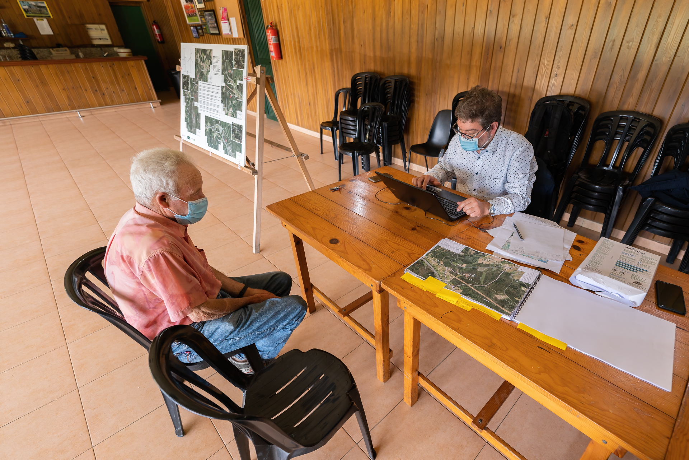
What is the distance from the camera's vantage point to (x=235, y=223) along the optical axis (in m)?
3.15

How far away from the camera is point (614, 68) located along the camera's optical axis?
2336 mm

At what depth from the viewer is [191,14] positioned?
23.6 ft

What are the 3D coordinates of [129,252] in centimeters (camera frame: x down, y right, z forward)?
(8, -75, 108)

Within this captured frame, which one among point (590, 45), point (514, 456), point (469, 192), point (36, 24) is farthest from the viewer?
point (36, 24)

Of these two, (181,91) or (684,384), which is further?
(181,91)

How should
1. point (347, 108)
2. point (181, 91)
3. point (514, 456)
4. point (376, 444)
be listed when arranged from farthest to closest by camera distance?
point (347, 108)
point (181, 91)
point (376, 444)
point (514, 456)

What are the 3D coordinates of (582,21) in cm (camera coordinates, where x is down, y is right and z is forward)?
(-158, 181, 237)

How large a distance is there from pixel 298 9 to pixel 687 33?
4414mm

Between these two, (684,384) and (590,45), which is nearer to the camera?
(684,384)

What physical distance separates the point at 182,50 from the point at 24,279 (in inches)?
97.5

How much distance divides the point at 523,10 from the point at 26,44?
34.7 ft

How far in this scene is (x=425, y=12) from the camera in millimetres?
3254

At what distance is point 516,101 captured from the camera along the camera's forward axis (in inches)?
116

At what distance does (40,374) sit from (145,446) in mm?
880

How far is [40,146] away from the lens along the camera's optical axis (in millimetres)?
5523

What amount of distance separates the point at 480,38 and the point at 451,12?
43 cm

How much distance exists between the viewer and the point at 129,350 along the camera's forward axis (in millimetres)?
1891

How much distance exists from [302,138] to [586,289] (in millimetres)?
5138

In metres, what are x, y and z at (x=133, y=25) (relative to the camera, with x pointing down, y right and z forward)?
(-5.93, -6.12, 9.02)

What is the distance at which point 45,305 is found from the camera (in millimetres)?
2227

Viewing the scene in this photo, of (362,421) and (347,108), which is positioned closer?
(362,421)

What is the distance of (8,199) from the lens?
378cm
